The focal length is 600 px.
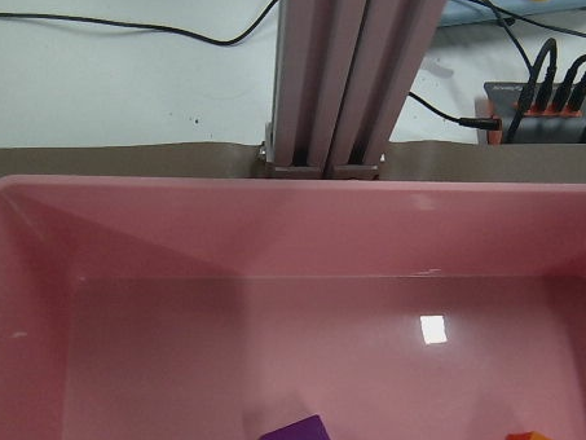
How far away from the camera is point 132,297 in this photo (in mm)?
351

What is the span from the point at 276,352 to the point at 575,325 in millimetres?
185

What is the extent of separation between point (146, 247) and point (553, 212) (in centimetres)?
21.0

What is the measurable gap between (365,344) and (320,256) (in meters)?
0.060

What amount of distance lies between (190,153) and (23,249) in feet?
0.394

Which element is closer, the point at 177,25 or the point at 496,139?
the point at 496,139

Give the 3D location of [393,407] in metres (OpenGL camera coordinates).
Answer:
(0.057, -0.107, -0.335)

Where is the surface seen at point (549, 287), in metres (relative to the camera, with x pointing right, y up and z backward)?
(0.160, -0.042, -0.365)

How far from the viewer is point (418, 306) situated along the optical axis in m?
0.357

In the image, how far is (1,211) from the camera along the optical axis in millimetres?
282

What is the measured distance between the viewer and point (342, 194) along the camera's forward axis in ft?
0.899

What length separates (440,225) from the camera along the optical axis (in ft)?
1.007

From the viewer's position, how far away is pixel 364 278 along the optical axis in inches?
14.23

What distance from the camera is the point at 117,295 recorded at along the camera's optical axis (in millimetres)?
351

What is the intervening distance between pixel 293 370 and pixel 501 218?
0.469 ft

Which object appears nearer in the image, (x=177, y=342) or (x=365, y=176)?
(x=177, y=342)

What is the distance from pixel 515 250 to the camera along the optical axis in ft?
1.117

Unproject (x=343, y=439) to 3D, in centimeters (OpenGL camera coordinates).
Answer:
(2.8, -12.2, -32.8)

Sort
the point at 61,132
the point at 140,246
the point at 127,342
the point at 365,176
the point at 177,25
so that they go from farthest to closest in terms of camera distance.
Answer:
the point at 177,25 > the point at 61,132 > the point at 365,176 > the point at 127,342 > the point at 140,246

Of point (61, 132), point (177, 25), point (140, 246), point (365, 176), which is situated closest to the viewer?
point (140, 246)

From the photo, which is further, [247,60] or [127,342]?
[247,60]

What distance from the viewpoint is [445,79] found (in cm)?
54.1

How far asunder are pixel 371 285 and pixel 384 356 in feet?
0.142
